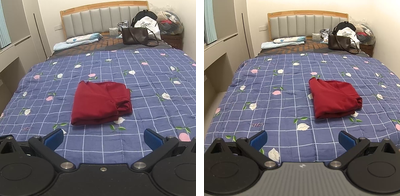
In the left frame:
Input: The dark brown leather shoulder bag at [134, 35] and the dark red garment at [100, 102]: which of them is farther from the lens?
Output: the dark brown leather shoulder bag
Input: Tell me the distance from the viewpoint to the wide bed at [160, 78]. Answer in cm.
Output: around 70.2 centimetres
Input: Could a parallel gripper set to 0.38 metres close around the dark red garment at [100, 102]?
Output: yep
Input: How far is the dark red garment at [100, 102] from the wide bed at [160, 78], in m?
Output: around 0.428 metres
